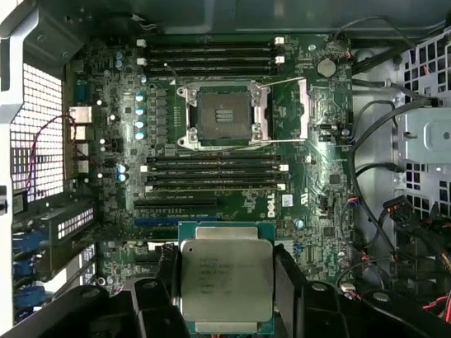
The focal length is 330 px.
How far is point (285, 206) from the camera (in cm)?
36.0
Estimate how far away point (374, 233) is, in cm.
36.6
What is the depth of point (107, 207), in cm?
36.1
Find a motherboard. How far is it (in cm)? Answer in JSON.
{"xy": [209, 128], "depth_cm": 35.9}
